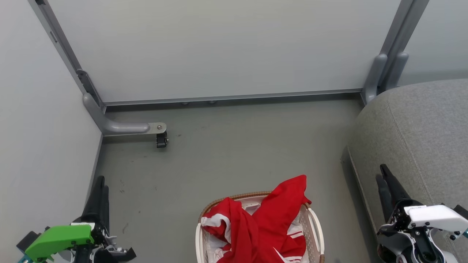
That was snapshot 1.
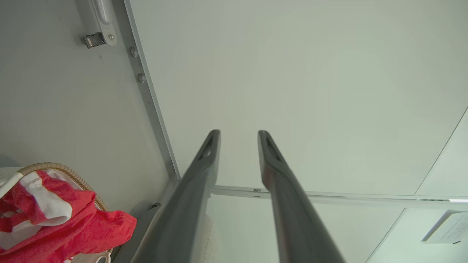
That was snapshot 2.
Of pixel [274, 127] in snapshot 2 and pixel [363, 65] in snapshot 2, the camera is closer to pixel [363, 65] in snapshot 2.
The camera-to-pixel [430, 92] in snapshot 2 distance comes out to 48.3 cm.
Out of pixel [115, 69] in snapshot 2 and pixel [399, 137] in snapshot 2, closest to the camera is pixel [115, 69] in snapshot 2.
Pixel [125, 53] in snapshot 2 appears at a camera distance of 53.1 cm.
